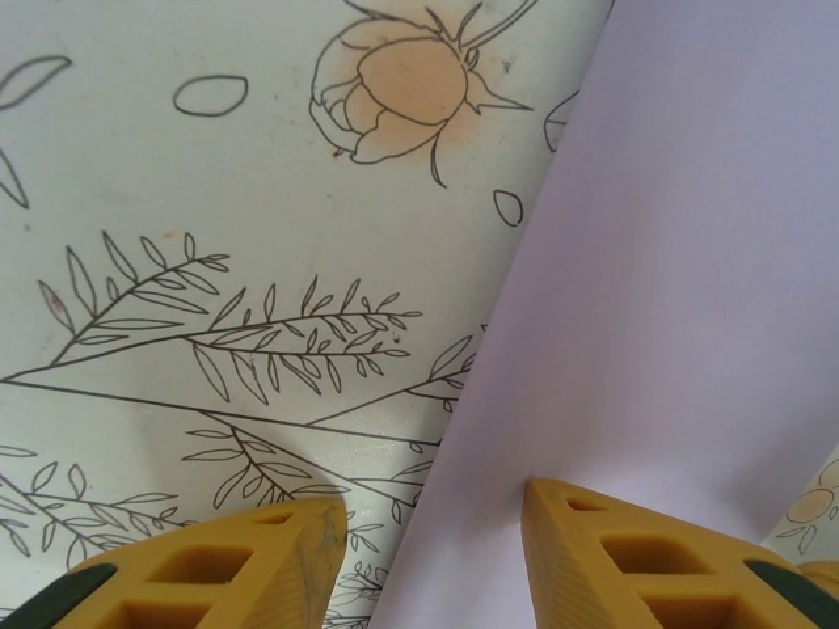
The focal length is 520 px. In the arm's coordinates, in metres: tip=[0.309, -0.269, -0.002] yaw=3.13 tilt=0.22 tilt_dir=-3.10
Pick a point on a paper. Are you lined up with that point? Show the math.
Paper: at (657, 367)
Where the gripper would land: (424, 506)
Offset right in the image ~ 0.042 m
Offset up in the image ~ 0.023 m
Image right, in the arm's axes = (cos(yaw), sin(yaw)) = (cos(3.13), sin(3.13)) = (-1.000, 0.012)
Image up, in the arm's axes = (-sin(yaw), cos(yaw)) = (-0.012, -1.000)
Move = offset right * image right + offset up * image up = 0.042 * (-1.000, 0.012) + 0.023 * (-0.012, -1.000) = (-0.042, -0.022) m
Target = tip + move = (0.309, -0.269) + (-0.042, -0.022) = (0.267, -0.291) m
Length of the move = sqrt((-0.042)**2 + (-0.022)**2) = 0.047 m
Lined up (within 0.02 m)? 0.047 >= 0.02, so no
